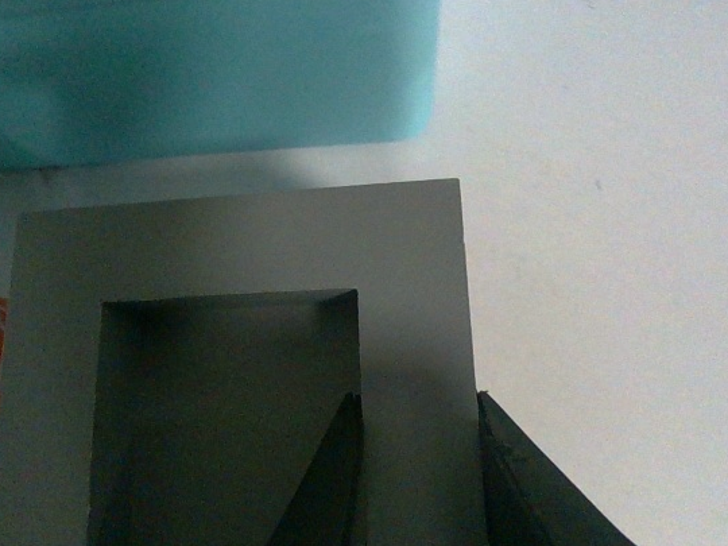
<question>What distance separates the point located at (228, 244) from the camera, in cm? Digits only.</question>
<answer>10</answer>
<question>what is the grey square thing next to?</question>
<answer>it's next to a smooth teal object.</answer>
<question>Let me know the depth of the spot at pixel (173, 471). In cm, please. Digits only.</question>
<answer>10</answer>
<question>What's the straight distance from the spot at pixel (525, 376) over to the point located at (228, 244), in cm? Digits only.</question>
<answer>11</answer>
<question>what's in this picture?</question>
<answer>a dark gripper is holding one wall of a grey, open square object on a pale surface, with a teal object close by.</answer>
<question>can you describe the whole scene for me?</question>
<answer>a grey square-shaped object with a recessed middle sits in the lower left, with two dark gripper fingers on either side of its right wall. a teal object with a rounded corner is at the top left, and a tiny bit of something orange-red shows at the left edge. the rest is a plain, pale surface with a few small specks.</answer>
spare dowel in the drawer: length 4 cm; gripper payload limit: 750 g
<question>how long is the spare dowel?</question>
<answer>4 cm</answer>
